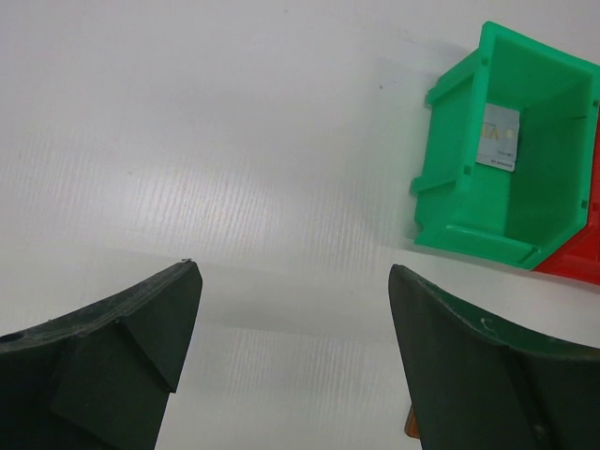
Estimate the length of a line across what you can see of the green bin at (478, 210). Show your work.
Physical span ≈ 18.3 cm
Edges: (489, 258), (527, 37)
Span in the image = √((527 − 489)² + (258 − 37)²) = 224 px
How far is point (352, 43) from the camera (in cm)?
34.2
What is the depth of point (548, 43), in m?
0.40
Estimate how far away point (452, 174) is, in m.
0.28
